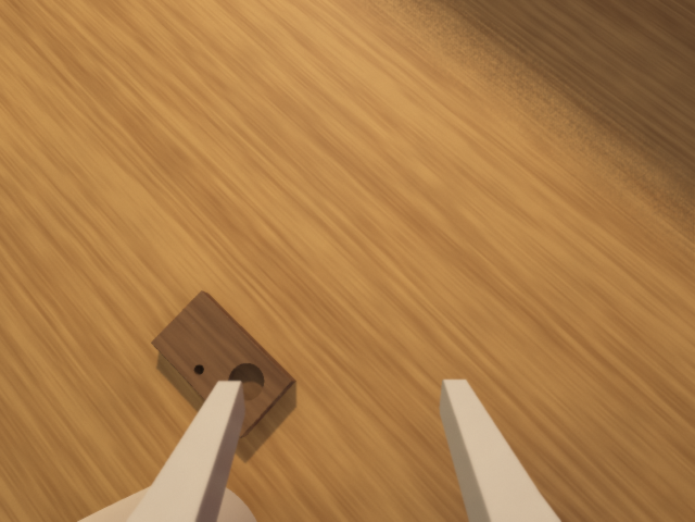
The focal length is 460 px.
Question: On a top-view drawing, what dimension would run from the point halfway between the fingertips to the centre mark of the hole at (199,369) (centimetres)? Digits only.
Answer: 8

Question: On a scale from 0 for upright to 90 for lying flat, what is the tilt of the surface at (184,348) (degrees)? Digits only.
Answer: 90

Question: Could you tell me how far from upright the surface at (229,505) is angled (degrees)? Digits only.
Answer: 1

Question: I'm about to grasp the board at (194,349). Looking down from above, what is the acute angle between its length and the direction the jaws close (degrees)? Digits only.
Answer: 43

